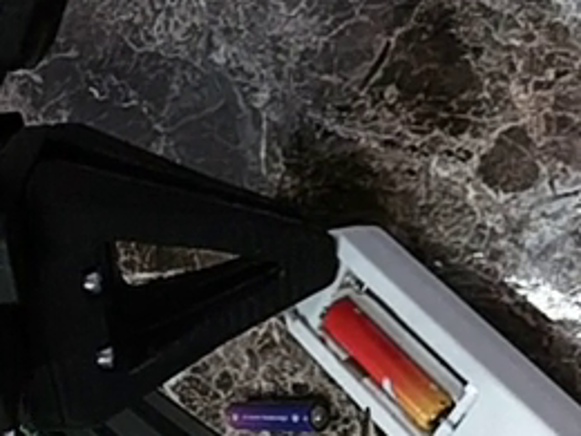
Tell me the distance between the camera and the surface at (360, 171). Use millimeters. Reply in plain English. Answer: The surface at (360, 171) sits about 216 millimetres away.
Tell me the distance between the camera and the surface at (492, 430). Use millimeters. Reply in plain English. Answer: The surface at (492, 430) sits about 169 millimetres away.
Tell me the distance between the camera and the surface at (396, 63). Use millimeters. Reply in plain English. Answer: The surface at (396, 63) sits about 202 millimetres away.
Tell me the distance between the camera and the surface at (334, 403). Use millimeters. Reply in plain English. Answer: The surface at (334, 403) sits about 235 millimetres away.
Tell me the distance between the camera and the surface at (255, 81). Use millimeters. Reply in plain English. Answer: The surface at (255, 81) sits about 243 millimetres away.
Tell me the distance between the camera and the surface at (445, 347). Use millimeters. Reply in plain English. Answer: The surface at (445, 347) sits about 178 millimetres away.
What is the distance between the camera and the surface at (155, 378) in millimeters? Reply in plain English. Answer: It's about 185 millimetres away.
